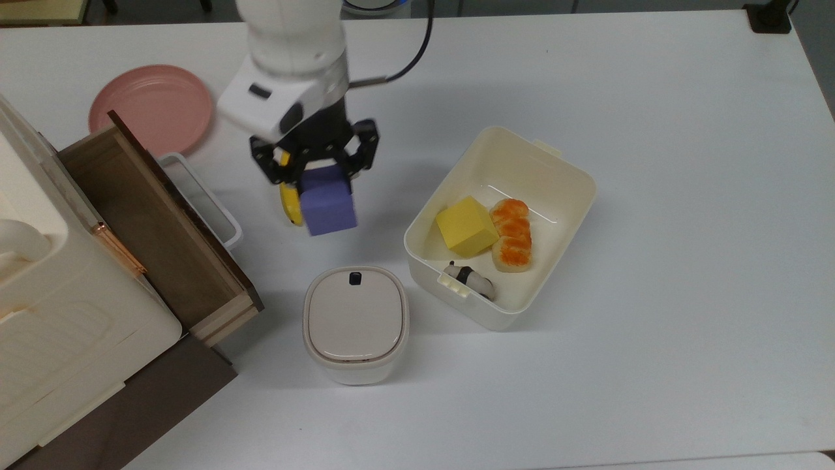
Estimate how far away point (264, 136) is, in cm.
50.6
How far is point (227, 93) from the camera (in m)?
0.52
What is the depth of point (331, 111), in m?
0.56
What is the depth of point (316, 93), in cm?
52.0
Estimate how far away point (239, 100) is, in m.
0.51
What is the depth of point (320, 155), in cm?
64.4
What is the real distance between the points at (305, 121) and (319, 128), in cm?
1.8
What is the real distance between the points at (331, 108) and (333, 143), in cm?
7.0
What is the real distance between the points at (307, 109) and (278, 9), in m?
0.10
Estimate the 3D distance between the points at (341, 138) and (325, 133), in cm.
4.9
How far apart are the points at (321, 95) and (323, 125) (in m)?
0.05
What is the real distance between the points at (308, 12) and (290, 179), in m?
0.24
